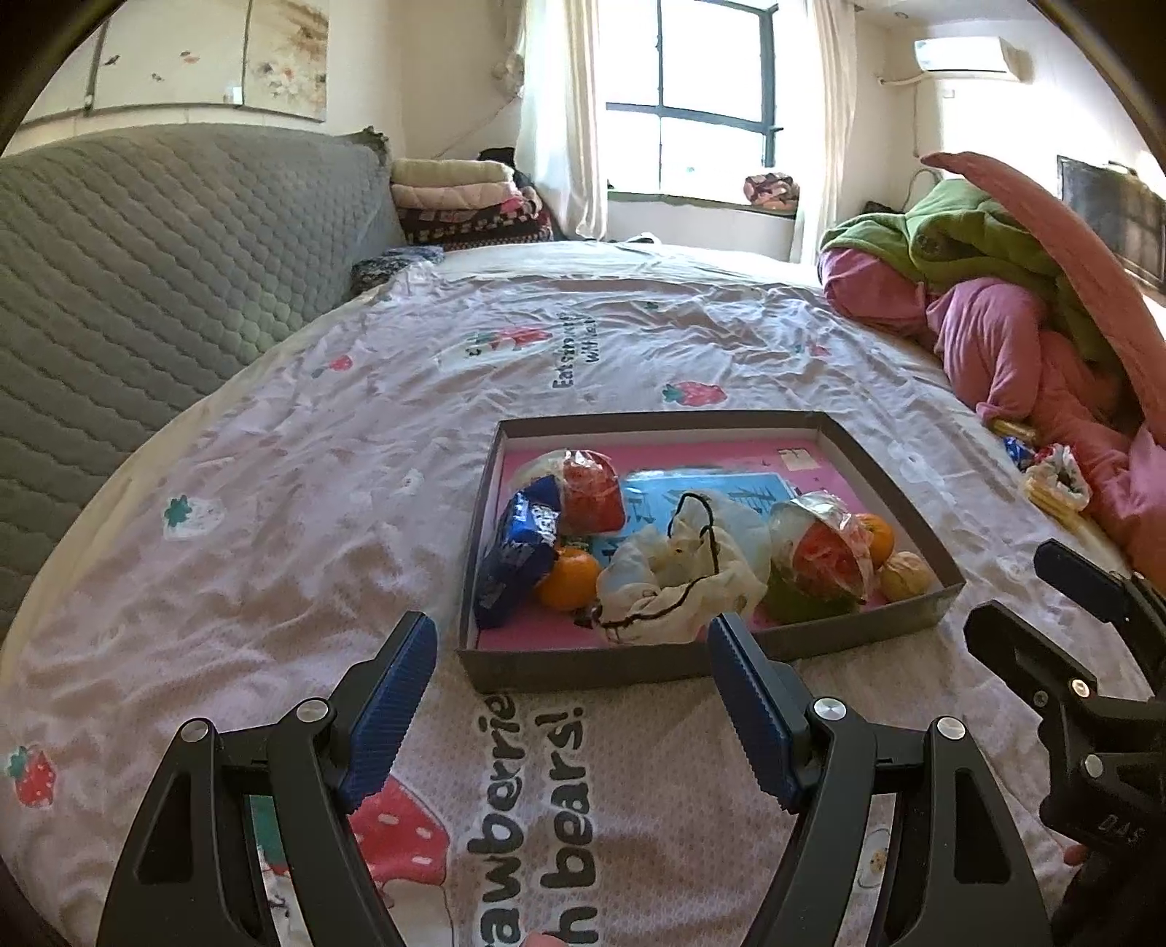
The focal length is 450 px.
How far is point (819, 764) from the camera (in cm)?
6.1
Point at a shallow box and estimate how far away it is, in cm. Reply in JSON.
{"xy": [831, 462], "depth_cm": 35.7}
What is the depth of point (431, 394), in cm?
46.4
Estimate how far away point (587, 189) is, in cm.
212.0
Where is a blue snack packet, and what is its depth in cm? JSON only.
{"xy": [524, 553], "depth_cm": 21.4}
